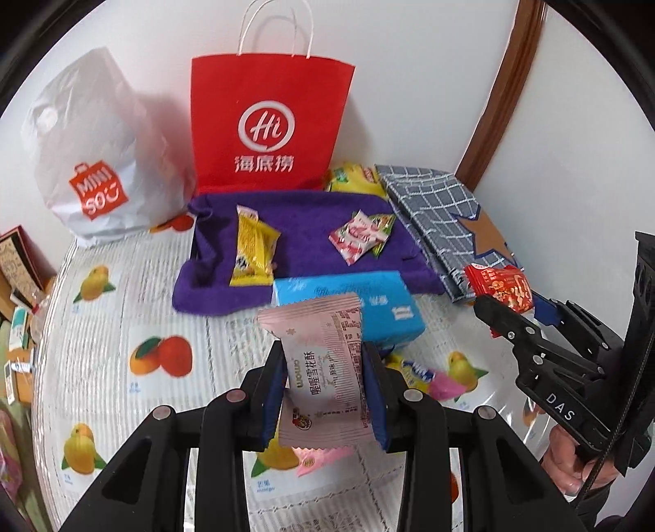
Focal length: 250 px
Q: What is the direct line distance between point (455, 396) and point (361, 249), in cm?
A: 24.2 cm
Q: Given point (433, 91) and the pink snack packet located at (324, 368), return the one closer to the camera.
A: the pink snack packet located at (324, 368)
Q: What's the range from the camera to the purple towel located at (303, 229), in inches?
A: 15.9 in
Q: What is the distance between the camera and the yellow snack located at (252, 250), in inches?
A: 11.1 in
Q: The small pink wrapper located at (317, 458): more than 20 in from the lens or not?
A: no
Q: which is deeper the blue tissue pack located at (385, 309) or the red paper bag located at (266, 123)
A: the red paper bag
